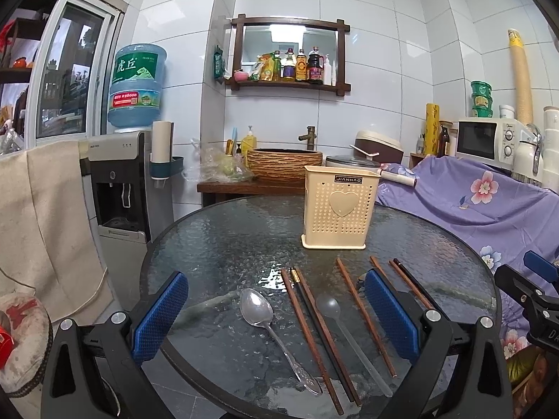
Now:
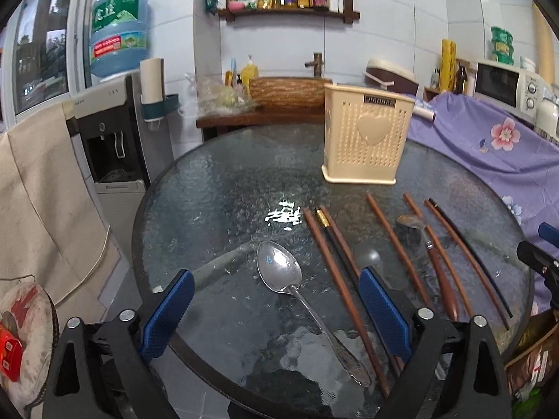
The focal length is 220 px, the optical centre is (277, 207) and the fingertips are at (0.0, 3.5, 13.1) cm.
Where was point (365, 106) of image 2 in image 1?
[336, 184]
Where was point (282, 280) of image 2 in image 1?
[257, 317]
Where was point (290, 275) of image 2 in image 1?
[264, 314]
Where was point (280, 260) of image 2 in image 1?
[257, 303]
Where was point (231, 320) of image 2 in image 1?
[217, 341]
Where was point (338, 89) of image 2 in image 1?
[314, 171]
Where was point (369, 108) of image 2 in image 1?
[339, 186]
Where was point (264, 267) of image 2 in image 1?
[244, 307]
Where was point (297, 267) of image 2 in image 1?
[270, 308]
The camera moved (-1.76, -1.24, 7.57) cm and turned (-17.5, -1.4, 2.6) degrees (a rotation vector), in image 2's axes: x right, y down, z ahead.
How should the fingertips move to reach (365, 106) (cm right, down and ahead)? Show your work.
Match in image 1: (336, 184)
Lens distortion: too large to triangulate
Depth by eye ≈ 27.6 cm
Right of the camera ≈ 12.8 cm
Down from the camera ≈ -14.8 cm
Offset = (right, down, depth) − fingertips = (12.8, -14.8, 27.6) − (0.0, 3.5, 13.1) = (12.8, -18.3, 14.5) cm
Is that point where the fingertips would close? no
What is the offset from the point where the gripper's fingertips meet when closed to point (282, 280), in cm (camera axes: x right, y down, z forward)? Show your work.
Match in image 1: (257, 317)
Lens distortion: too large to triangulate
Depth by eye ≈ 18.9 cm
Right of the camera ≈ 0.4 cm
Down from the camera ≈ 6.5 cm
Offset = (right, down, depth) − fingertips = (0.4, 6.5, 18.9) − (0.0, 3.5, 13.1) = (0.4, 3.0, 5.8) cm
Is that point where the fingertips would close? no
